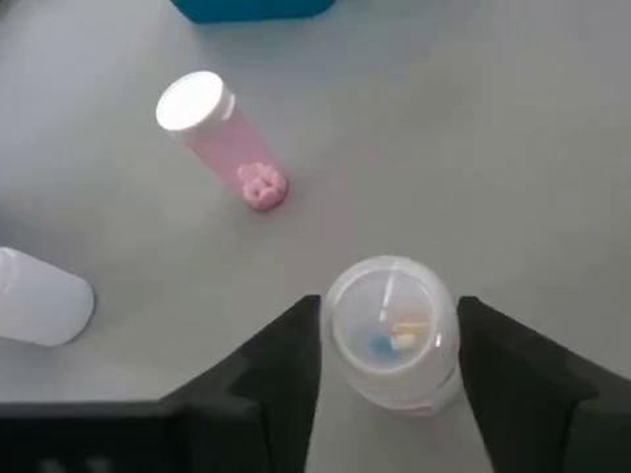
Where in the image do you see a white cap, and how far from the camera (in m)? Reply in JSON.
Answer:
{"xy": [389, 333], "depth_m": 0.091}

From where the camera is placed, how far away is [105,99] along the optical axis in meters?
0.271

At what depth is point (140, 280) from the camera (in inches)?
7.55

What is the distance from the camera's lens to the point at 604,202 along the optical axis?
0.139m

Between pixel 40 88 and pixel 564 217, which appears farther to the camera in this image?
pixel 40 88

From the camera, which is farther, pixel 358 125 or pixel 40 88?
pixel 40 88

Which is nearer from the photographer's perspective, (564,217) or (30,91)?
(564,217)

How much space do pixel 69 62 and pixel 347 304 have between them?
0.303 m

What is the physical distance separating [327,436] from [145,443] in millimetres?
108

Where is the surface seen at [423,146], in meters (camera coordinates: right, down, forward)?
(0.046, -0.038, 0.177)

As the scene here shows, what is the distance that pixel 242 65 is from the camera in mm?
241

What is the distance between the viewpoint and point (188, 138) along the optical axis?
0.145 m

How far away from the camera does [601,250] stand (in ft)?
0.429

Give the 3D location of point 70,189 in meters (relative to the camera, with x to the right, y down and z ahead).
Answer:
(-0.133, -0.025, 0.242)

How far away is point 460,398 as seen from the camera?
0.124 metres

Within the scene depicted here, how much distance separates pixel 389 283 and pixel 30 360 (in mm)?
180

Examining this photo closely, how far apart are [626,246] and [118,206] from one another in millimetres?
218

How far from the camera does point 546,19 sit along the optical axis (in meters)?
0.184
